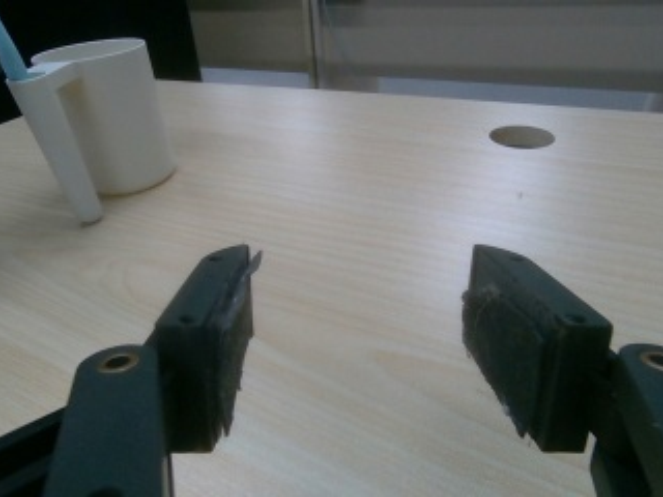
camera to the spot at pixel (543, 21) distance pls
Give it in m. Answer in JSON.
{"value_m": 1.380}

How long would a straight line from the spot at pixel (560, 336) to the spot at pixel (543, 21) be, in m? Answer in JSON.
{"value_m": 1.607}

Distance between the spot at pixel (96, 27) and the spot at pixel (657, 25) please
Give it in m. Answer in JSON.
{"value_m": 1.468}

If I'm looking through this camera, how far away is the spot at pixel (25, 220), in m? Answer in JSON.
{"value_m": 0.315}

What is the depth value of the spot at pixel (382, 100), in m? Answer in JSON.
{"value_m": 0.469}

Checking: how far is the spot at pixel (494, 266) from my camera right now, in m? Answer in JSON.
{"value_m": 0.092}

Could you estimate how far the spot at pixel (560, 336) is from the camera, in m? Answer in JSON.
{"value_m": 0.070}

